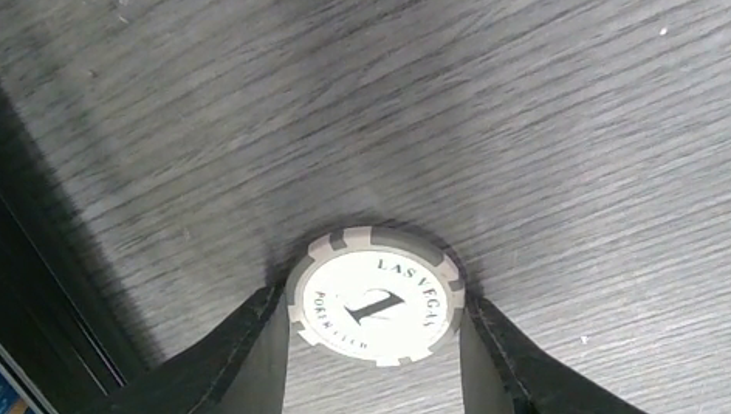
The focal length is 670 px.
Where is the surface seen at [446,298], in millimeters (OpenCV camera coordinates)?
(17, 19, 141)

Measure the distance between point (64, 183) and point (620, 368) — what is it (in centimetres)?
13.1

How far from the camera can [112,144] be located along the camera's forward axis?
130 mm

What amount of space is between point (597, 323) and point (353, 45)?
8.3cm

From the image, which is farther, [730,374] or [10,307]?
[730,374]

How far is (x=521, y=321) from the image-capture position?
150 millimetres

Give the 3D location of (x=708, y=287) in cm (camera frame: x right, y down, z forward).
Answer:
(7.4, 1.7, 14.0)

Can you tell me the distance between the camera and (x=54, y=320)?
130mm

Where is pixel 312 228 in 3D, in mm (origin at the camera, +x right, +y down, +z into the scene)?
(-11, 5, 139)

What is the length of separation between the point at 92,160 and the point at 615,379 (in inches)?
5.05

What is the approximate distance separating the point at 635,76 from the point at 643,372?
0.259 ft

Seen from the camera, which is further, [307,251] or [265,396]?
[307,251]

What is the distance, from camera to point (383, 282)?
0.140 metres

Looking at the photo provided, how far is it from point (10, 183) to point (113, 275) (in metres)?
0.031

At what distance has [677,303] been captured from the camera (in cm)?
14.4

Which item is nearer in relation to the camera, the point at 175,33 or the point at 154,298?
the point at 175,33

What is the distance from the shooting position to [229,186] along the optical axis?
0.134 meters

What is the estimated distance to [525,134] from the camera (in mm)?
122

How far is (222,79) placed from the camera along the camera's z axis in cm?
12.0

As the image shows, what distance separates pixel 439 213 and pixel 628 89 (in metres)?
0.042

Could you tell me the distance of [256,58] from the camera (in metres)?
0.117
